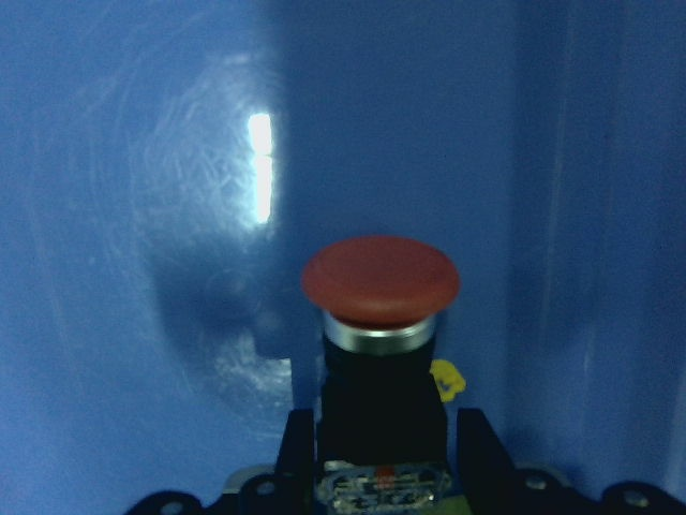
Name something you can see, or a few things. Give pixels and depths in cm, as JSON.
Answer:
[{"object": "button", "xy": [381, 280], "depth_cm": 13.3}]

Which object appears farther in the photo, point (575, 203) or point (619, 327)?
point (619, 327)

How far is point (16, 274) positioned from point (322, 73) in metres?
0.110

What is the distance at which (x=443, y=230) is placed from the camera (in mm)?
155

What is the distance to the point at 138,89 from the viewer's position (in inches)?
5.17

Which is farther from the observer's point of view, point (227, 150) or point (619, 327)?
point (619, 327)

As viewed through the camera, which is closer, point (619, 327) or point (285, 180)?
point (285, 180)

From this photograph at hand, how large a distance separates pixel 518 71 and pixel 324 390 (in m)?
0.103

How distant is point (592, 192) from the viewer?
0.508 feet

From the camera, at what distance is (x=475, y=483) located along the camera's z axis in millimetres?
122

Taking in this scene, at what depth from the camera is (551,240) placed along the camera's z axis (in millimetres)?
160

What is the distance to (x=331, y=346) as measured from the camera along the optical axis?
137 millimetres

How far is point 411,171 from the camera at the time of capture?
5.72 inches

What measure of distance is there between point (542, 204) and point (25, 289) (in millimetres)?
162

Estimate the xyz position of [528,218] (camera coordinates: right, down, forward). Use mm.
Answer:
(55, -12, 156)

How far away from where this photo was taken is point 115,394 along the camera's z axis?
0.173m

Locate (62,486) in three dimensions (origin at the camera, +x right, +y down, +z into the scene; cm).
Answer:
(-10.9, 8.7, 19.0)
